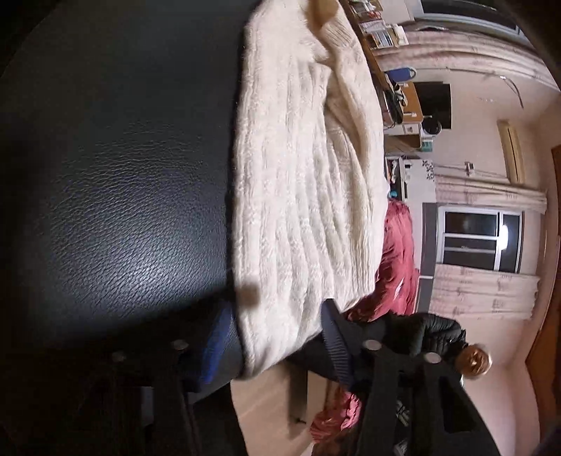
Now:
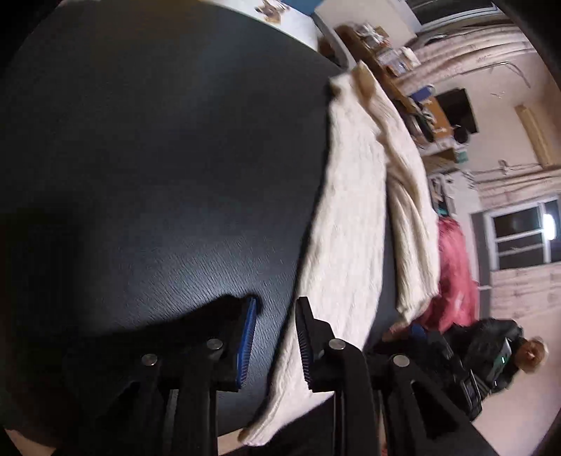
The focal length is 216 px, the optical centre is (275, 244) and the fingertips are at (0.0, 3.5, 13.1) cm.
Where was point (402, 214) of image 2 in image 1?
[335, 166]
